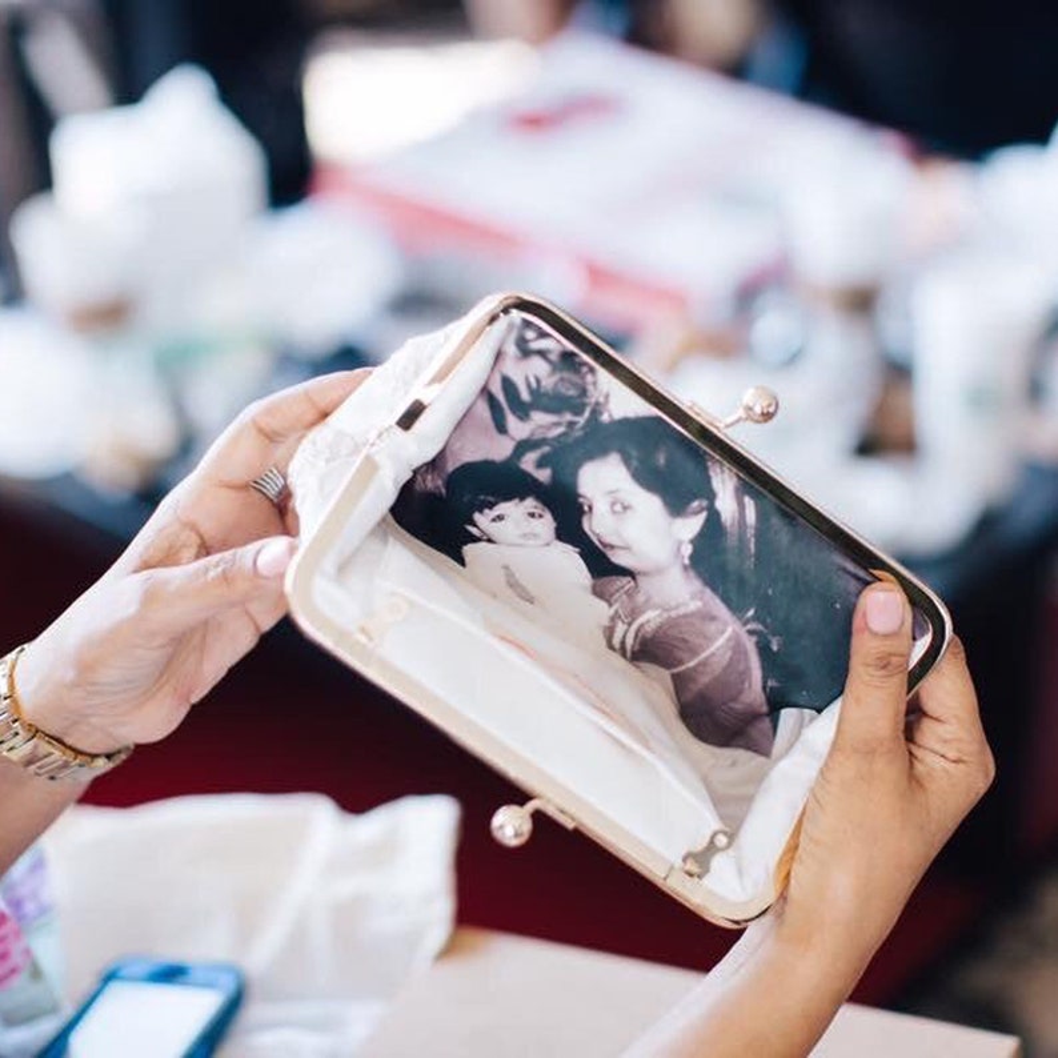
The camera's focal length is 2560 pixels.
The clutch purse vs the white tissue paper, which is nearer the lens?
The clutch purse
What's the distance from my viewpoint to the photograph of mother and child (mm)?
772 millimetres
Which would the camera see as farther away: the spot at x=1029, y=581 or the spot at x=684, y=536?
The spot at x=1029, y=581
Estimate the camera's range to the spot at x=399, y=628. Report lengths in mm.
740 millimetres
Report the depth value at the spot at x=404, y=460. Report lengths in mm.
759 millimetres
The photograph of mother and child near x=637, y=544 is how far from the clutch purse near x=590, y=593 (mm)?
22 millimetres
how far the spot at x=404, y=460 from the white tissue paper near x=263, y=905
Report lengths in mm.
296 millimetres
